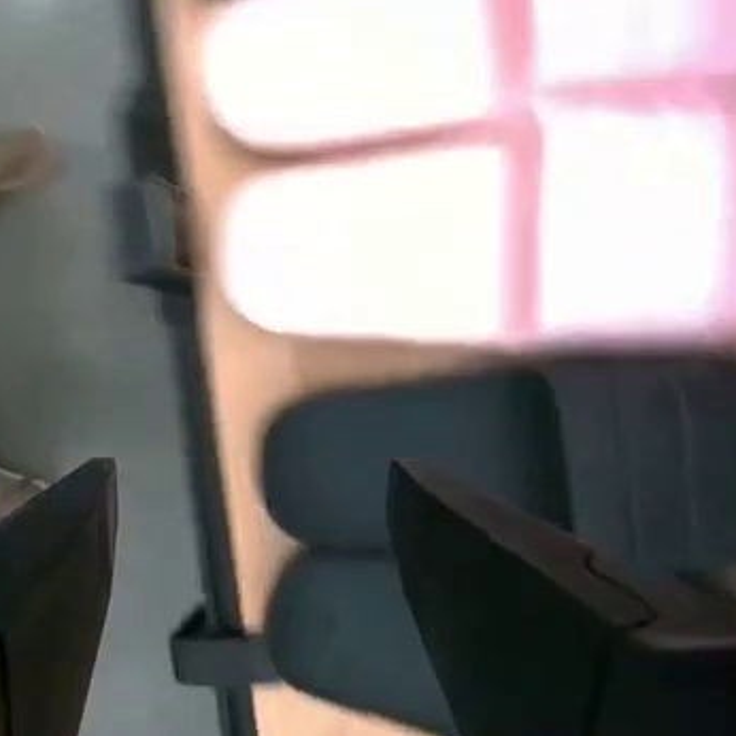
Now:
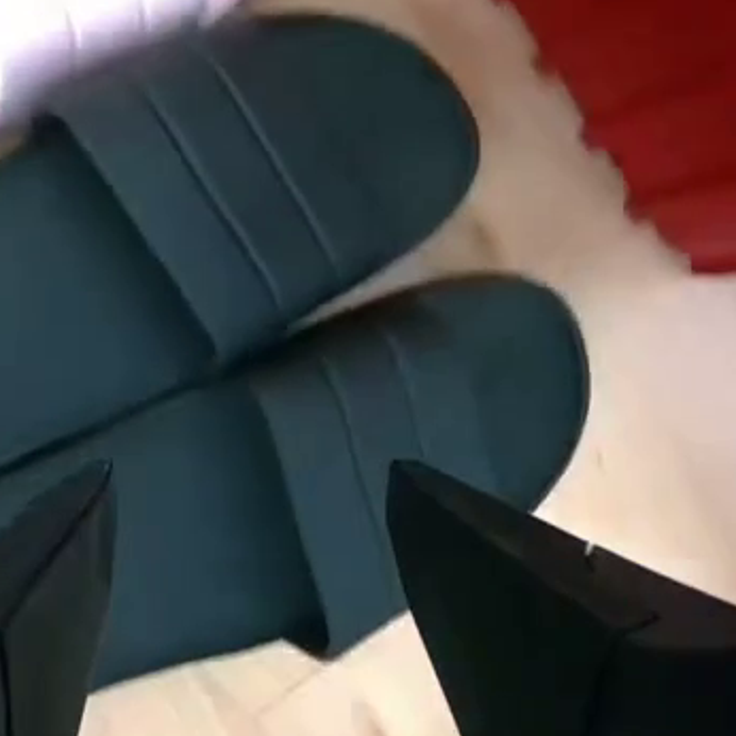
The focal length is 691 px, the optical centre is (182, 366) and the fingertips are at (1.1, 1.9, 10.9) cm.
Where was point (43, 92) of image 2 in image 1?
[541, 351]
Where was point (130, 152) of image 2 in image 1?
[585, 416]
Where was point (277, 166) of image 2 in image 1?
[685, 462]
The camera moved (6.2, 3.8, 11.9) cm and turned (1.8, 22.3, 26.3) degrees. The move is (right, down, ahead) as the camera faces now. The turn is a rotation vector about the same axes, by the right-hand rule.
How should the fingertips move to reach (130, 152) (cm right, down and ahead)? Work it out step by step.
In image 1: (585, 416)
Lens distortion: small
Corrected for the turn = (585, 416) rotated by (-1.8, -22.3, -26.3) degrees = (274, 326)
Disparity in y = 326 - 152 = 174 px
Pixels from centre = 326 - 366 = -40 px
Depth = (focal length × move down - pixels from centre × move ahead) / disparity = (691 × 3.8 - (-40) × 11.9) / 174 = (2625.8 - (-476)) / 174 = 3101.8 / 174 = 17.8 cm
Right of the camera = (x - centre x) × depth / focal length = (130 - 182) × 17.8 / 691 = -1.3 cm
Down from the camera = (y - centre y) × depth / focal length = (152 - 366) × 17.8 / 691 = -5.5 cm
Offset = (right, down, depth) - fingertips = (-1.3, -5.5, 17.8) - (1.1, 1.9, 10.9) = (-2.4, -7.4, 6.9) cm
If I closed now, would that point be between the fingertips? no
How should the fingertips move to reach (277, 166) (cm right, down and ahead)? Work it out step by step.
In image 1: (685, 462)
Lens distortion: small
Corrected for the turn = (685, 462) rotated by (-1.8, -22.3, -26.3) degrees = (355, 326)
Disparity in y = 326 - 166 = 160 px
Pixels from centre = 326 - 366 = -40 px
Depth = (focal length × move down - pixels from centre × move ahead) / disparity = (691 × 3.8 - (-40) × 11.9) / 160 = (2625.8 - (-476)) / 160 = 3101.8 / 160 = 19.4 cm
Right of the camera = (x - centre x) × depth / focal length = (277 - 182) × 19.4 / 691 = 2.7 cm
Down from the camera = (y - centre y) × depth / focal length = (166 - 366) × 19.4 / 691 = -5.6 cm
Offset = (right, down, depth) - fingertips = (2.7, -5.6, 19.4) - (1.1, 1.9, 10.9) = (1.6, -7.5, 8.5) cm
If I closed now, would that point be between the fingertips? no
